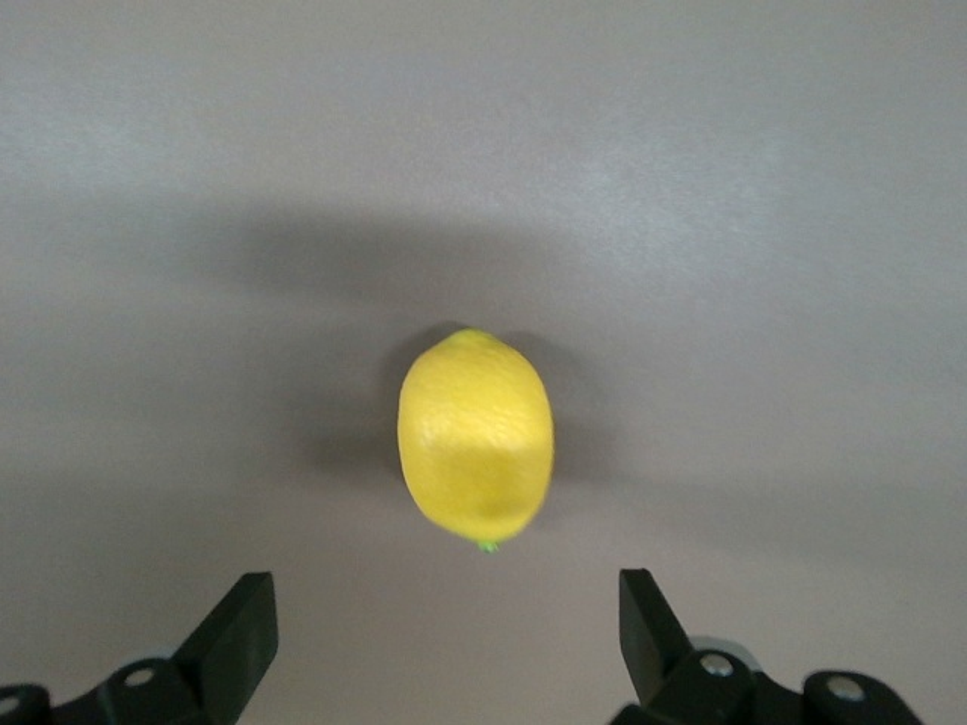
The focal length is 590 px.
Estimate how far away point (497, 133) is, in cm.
23.8
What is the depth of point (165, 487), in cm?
27.9
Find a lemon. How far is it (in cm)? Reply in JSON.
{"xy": [475, 429], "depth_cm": 21.4}
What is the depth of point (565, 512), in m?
0.272
